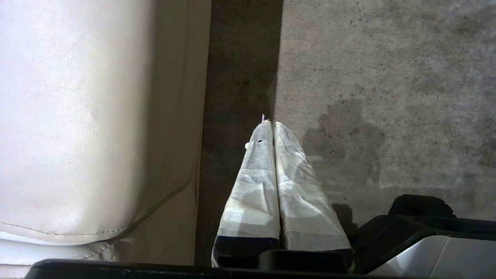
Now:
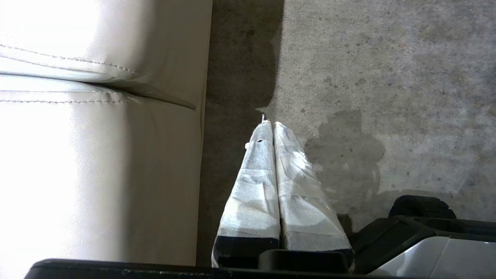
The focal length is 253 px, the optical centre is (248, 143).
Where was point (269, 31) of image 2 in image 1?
[264, 82]
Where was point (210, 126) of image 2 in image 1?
[206, 175]
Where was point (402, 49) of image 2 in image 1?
[396, 100]
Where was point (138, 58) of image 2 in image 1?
[128, 219]
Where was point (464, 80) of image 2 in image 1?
[456, 131]
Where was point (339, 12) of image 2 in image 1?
[333, 63]
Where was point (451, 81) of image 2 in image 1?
[443, 131]
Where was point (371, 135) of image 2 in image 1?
[365, 184]
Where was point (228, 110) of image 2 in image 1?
[224, 159]
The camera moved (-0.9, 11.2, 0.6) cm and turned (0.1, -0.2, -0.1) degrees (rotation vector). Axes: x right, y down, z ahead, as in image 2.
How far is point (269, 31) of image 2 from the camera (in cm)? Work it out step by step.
In image 1: (264, 82)
Lens distortion: small
Corrected for the turn = (264, 82) rotated by (-0.1, 0.2, 0.1) degrees = (265, 82)
Disparity in y = 82 - 31 = 51 px
Pixels from centre = 82 - 143 = -61 px
Depth = (focal length * move down - pixels from centre * move ahead) / disparity = (253 * 11.2 - (-61) * 0.6) / 51 = (2833.6 - (-36.6)) / 51 = 2870.2 / 51 = 56.3 cm
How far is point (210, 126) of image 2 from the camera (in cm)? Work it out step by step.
In image 1: (206, 175)
Lens distortion: small
Corrected for the turn = (206, 175) rotated by (-0.1, 0.2, 0.1) degrees = (207, 175)
Disparity in y = 175 - 126 = 49 px
Pixels from centre = 175 - 143 = 32 px
Depth = (focal length * move down - pixels from centre * move ahead) / disparity = (253 * 11.2 - 32 * 0.6) / 49 = (2833.6 - 19.2) / 49 = 2814.4 / 49 = 57.4 cm
